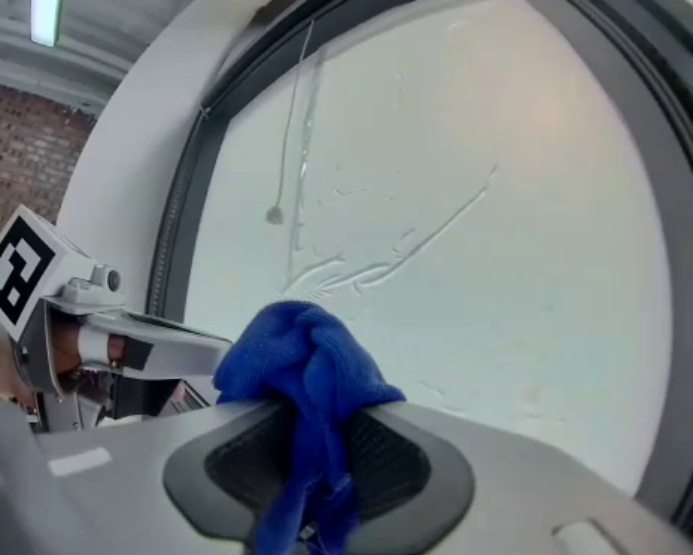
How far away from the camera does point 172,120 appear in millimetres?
513

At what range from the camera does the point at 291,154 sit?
34.9 cm

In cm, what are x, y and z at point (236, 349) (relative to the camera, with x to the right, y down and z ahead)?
(-5.1, 3.4, 9.4)

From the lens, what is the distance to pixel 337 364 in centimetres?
9.1

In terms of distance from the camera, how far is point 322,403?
0.288 feet

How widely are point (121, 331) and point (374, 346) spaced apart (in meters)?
0.202

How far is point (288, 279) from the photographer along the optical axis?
0.972 ft

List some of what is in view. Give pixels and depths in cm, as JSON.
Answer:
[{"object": "rounded wad", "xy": [303, 355], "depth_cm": 9.5}]

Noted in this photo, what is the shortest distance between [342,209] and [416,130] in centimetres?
12.6

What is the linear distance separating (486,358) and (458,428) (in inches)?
4.77

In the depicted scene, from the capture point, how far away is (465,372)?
16.4 cm

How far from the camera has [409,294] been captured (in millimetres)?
204

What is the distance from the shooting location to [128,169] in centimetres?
42.9

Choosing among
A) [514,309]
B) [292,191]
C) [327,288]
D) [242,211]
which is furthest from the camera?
[242,211]

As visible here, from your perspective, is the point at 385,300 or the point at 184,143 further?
the point at 184,143

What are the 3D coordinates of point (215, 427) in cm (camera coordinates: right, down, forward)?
(-4.2, 4.9, 5.7)

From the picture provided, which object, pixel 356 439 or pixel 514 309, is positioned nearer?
pixel 356 439

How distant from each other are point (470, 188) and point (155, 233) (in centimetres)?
73.3
